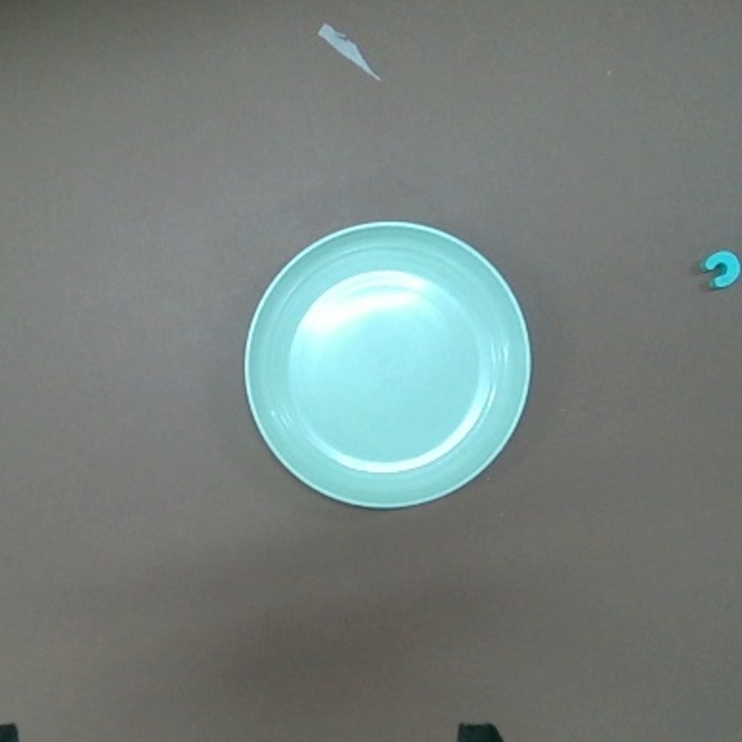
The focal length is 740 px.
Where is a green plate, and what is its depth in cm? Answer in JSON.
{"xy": [389, 354], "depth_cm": 53.1}
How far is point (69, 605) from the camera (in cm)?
56.5
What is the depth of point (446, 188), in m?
0.524
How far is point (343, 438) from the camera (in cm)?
53.8
